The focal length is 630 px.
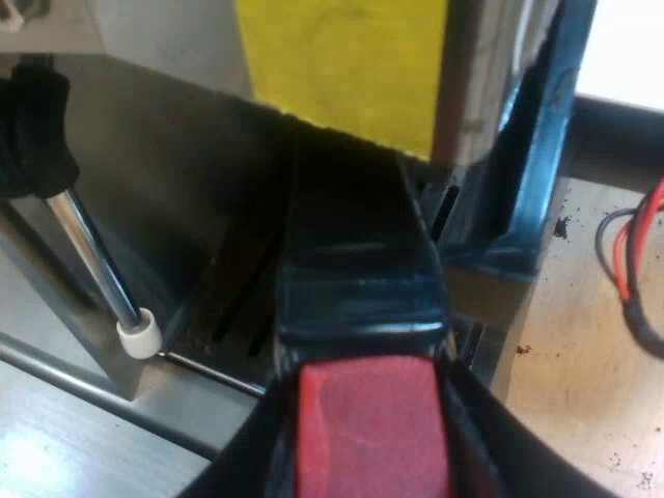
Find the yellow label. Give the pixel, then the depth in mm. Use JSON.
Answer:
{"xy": [341, 61], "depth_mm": 74}

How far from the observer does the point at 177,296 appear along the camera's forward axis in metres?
0.26

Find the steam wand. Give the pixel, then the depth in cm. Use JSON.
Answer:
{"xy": [92, 270], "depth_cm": 18.6}

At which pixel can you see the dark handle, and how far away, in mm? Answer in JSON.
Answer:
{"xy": [358, 300], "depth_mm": 92}

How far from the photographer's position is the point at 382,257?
0.10 metres

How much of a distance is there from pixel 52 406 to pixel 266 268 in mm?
99

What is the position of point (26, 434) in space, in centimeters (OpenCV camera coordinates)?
(-11.8, 6.4, 23.9)

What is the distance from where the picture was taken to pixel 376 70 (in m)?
0.07

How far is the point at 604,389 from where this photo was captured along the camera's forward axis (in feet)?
0.99

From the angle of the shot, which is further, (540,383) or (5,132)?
(540,383)

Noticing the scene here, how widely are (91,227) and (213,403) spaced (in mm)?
94

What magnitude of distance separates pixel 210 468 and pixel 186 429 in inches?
6.55

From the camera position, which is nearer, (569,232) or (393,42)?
(393,42)

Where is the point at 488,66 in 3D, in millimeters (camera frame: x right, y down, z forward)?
(16, -22, 69)

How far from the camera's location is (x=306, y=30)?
0.238 ft

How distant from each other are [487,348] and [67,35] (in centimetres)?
20.0

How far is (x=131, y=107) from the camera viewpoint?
18.7 centimetres

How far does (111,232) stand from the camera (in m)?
0.20

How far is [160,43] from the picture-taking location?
87 millimetres

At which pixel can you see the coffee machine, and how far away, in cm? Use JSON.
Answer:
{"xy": [176, 175], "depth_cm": 22.5}

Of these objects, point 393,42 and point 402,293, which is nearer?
point 393,42
